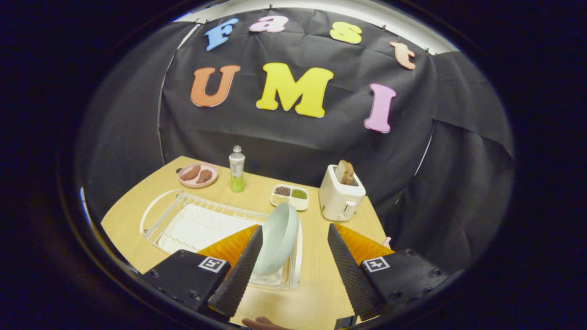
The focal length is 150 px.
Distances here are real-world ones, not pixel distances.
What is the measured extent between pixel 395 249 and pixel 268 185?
0.928 metres

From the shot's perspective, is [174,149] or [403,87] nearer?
[403,87]

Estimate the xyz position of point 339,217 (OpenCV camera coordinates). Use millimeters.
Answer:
(166, 227, 540)

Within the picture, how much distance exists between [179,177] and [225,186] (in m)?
0.245

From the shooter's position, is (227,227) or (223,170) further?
(223,170)

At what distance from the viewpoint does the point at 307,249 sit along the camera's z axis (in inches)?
16.29

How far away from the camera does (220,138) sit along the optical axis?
72.7cm

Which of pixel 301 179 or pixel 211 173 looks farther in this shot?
pixel 301 179

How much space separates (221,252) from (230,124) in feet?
2.514

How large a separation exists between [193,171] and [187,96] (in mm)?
530

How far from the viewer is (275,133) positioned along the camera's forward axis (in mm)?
723

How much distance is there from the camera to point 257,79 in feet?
1.929

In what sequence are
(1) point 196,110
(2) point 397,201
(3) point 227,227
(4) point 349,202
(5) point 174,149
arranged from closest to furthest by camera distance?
1. (3) point 227,227
2. (4) point 349,202
3. (1) point 196,110
4. (5) point 174,149
5. (2) point 397,201

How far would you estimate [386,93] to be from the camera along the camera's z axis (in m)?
0.589

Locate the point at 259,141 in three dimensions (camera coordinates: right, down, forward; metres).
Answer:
(-0.200, -0.156, 0.743)

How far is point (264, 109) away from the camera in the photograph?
0.667 meters

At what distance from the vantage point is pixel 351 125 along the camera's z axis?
696mm

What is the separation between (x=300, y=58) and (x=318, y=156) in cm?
61.2

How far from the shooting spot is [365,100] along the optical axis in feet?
2.060

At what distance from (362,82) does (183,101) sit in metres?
1.033

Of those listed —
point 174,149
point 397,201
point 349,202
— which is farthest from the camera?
point 397,201

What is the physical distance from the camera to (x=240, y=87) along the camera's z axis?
605 mm

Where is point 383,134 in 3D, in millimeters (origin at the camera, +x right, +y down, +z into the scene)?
(475, -217, 704)
